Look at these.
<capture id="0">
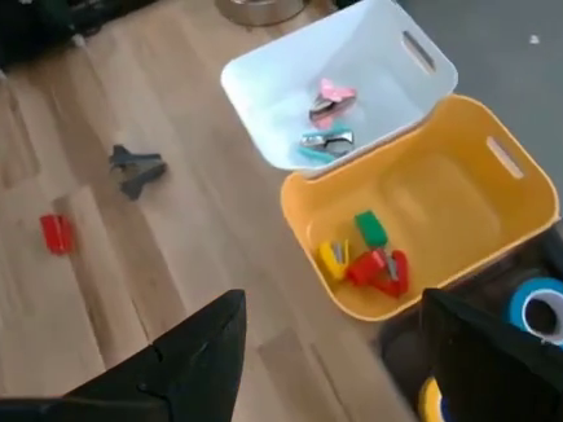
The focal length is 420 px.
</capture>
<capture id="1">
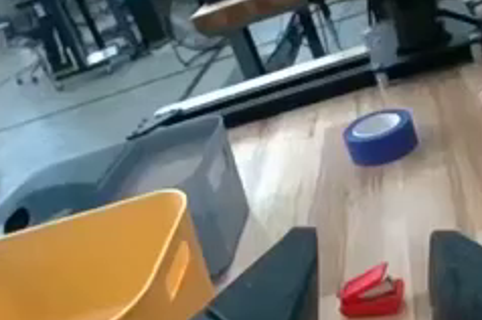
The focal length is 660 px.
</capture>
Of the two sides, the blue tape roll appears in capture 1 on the right.
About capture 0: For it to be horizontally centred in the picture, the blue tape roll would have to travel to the left.
